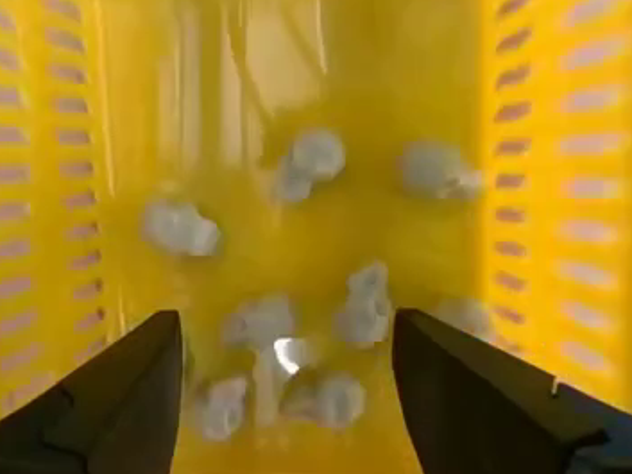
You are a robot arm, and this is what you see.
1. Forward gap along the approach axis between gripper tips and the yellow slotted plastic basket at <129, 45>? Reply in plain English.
The along-axis distance from the fingertips to the yellow slotted plastic basket at <129, 45> works out to 4.9 cm.
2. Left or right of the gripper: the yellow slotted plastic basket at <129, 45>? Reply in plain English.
Aligning the TCP with the yellow slotted plastic basket at <129, 45> requires a shift to the left.
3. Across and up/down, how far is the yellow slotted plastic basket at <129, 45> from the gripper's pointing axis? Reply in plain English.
The sideways and vertical offset from the gripper's axis to the yellow slotted plastic basket at <129, 45> is 3.7 cm to the left and 4.9 cm up.
